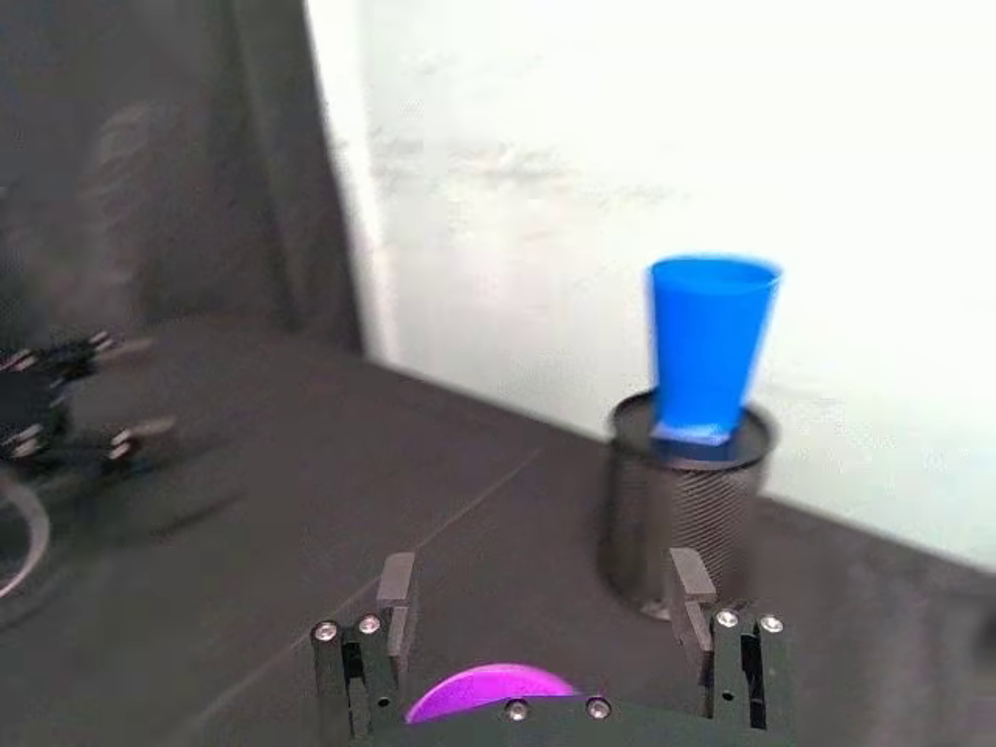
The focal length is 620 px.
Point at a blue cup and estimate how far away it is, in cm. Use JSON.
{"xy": [710, 299], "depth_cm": 27.6}
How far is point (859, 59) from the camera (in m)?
0.511
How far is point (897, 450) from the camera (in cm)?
60.1
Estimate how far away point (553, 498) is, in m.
0.428
